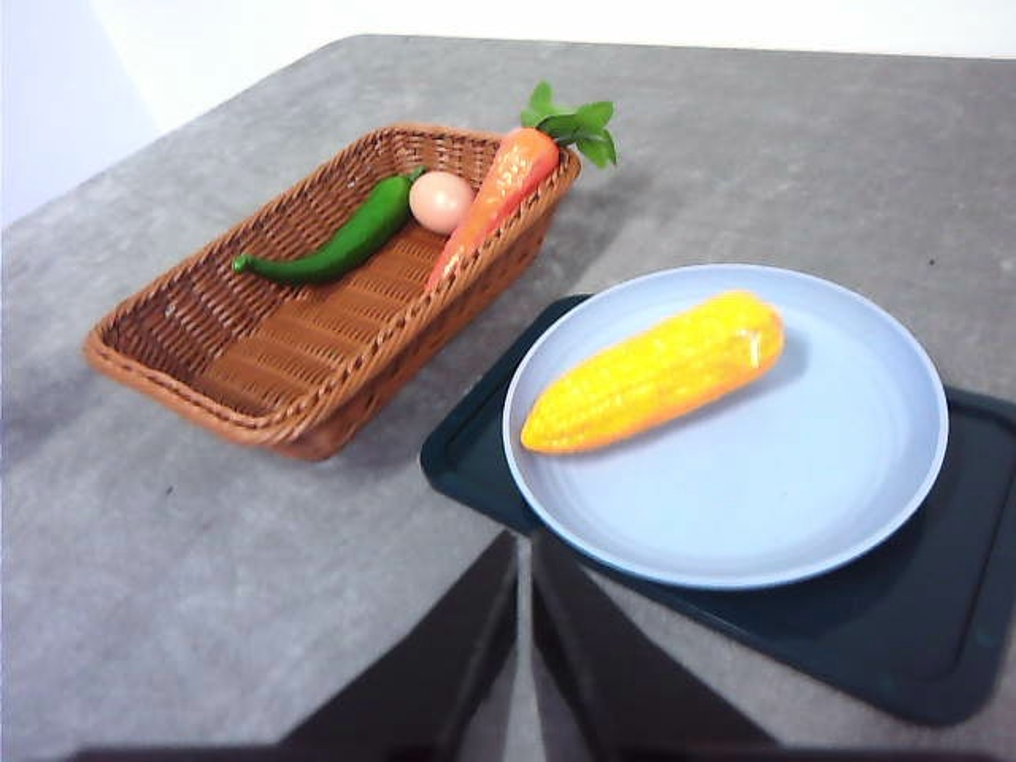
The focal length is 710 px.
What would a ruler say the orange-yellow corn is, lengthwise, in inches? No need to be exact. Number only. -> 5
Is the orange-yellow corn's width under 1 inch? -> no
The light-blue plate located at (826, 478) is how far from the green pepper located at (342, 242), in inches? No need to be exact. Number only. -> 14
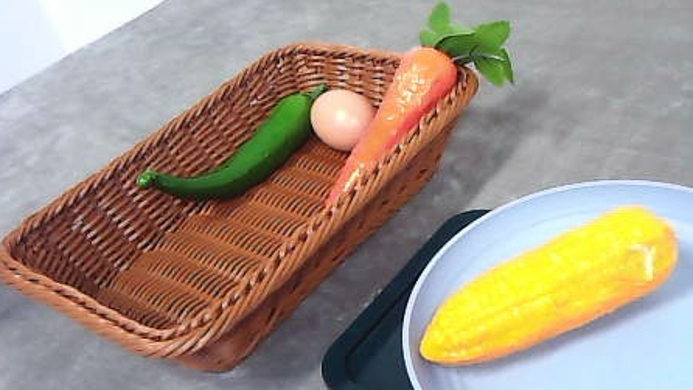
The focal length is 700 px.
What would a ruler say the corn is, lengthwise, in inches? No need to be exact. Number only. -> 5
